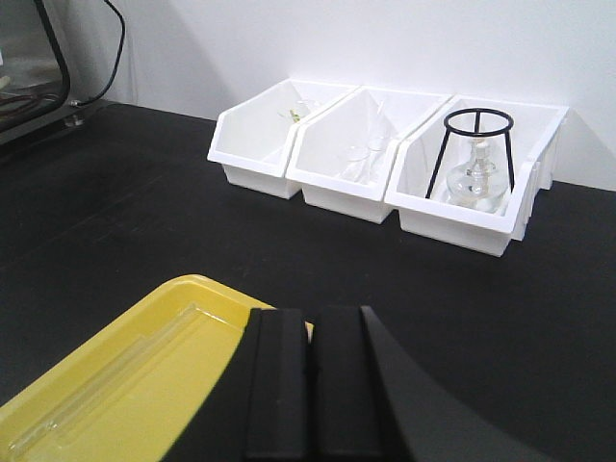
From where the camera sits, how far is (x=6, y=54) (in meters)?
1.008

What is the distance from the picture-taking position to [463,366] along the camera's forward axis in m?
0.456

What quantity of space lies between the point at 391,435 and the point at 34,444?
0.474m

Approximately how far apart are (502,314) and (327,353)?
463 mm

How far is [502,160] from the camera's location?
61.3 cm

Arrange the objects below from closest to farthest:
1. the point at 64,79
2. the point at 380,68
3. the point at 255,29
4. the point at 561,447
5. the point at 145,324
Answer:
the point at 561,447 → the point at 145,324 → the point at 380,68 → the point at 255,29 → the point at 64,79

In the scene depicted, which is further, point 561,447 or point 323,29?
point 323,29

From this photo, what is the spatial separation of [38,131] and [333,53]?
708 mm

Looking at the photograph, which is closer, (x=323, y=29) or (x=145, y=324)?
(x=145, y=324)

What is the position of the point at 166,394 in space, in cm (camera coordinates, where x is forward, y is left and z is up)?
(46.6, 13.9, -17.5)

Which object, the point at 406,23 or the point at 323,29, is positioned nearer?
the point at 406,23

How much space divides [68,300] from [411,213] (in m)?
0.450

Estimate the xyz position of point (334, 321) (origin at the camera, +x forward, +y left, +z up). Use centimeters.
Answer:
(10.8, -0.6, -2.4)

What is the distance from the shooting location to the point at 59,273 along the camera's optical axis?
65.5cm

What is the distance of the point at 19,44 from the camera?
101.7 cm

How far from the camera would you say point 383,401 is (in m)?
0.081

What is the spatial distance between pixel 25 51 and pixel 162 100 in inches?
11.59

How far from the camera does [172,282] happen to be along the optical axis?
56.1cm

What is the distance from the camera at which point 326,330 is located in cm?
10.4

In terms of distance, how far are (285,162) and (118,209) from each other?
0.988ft

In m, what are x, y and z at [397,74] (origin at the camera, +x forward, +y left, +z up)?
(0.778, -0.146, 0.230)

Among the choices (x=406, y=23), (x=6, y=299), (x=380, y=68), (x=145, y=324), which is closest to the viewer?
(x=145, y=324)

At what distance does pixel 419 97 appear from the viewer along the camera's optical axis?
0.766 metres
